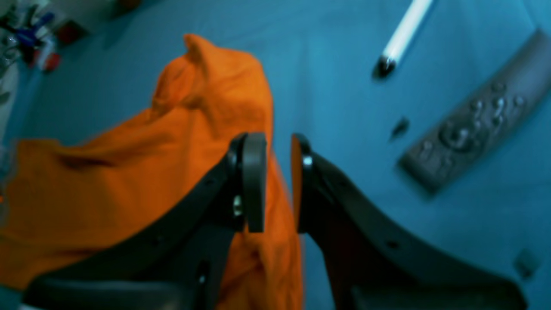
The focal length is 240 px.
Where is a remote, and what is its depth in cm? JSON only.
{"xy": [478, 128], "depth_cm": 17.3}
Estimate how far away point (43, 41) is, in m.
0.52
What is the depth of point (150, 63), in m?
0.36
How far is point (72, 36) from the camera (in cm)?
47.2
